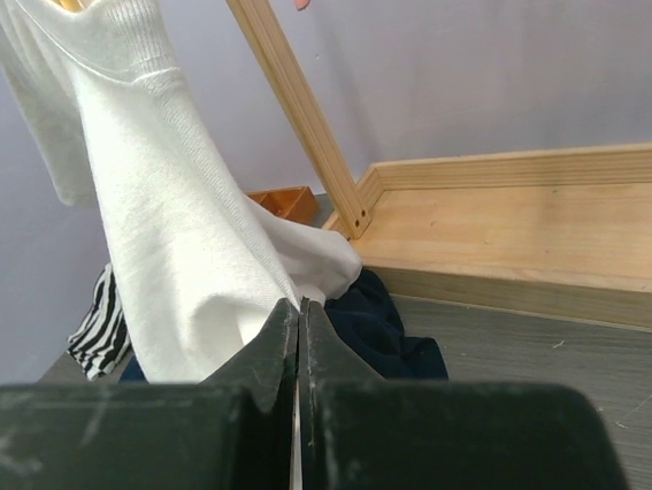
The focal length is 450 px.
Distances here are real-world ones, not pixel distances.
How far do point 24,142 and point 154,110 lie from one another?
2.520ft

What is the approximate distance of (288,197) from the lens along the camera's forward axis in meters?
0.820

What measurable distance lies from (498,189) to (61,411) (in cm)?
67.4

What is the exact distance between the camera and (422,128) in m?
0.721

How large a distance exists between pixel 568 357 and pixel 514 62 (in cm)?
39.1

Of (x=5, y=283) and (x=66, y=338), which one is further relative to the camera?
(x=66, y=338)

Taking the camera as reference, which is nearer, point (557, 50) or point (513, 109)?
point (557, 50)

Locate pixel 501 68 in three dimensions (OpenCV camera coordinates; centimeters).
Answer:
(23.5, -23.6, 61.8)

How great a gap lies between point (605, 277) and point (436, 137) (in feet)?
1.233

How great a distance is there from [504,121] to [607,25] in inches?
6.31

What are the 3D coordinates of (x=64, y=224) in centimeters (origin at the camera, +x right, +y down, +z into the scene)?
(-50.5, -3.9, 84.7)

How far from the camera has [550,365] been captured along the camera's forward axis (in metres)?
0.423

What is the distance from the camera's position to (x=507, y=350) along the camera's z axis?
451mm

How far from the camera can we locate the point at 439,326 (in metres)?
0.506

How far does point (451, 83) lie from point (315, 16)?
0.220 meters

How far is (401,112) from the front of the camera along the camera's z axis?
0.716 m

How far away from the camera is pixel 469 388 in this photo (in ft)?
0.112

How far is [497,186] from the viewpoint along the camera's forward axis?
651mm

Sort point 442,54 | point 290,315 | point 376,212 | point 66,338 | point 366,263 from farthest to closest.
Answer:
1. point 66,338
2. point 376,212
3. point 442,54
4. point 366,263
5. point 290,315

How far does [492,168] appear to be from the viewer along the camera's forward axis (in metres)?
0.638

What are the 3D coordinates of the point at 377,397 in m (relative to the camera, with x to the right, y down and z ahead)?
(0.004, 0.011, 0.033)

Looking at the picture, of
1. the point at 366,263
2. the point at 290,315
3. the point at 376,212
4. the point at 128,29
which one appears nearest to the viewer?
the point at 290,315

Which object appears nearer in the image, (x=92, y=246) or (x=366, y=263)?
(x=366, y=263)
